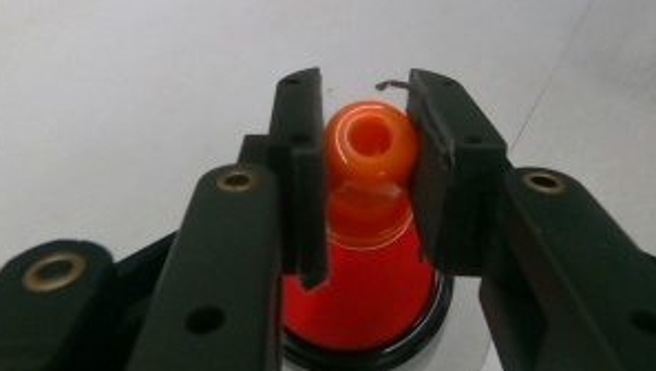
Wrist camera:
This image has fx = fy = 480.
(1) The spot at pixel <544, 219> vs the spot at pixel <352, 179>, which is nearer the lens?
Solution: the spot at pixel <544, 219>
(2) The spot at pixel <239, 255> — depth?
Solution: around 6.1 centimeters
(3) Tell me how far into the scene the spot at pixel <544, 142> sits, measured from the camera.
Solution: around 19.7 centimeters
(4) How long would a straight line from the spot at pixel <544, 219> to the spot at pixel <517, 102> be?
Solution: around 15.7 centimeters
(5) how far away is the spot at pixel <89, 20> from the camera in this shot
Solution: around 22.0 centimeters
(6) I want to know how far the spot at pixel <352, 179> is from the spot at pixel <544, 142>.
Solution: around 13.1 centimeters
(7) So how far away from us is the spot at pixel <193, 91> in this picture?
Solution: around 20.1 centimeters
